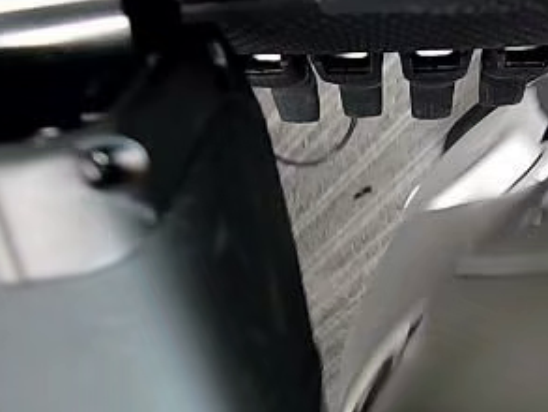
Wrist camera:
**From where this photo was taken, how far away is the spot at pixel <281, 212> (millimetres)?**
68 millimetres

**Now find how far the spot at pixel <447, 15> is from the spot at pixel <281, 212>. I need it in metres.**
0.032 metres

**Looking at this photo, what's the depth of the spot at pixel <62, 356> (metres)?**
0.050 metres

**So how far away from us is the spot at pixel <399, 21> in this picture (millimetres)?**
72 millimetres

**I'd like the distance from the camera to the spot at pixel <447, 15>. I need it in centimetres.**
6.8 centimetres

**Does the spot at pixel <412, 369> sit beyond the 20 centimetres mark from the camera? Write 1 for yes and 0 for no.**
0

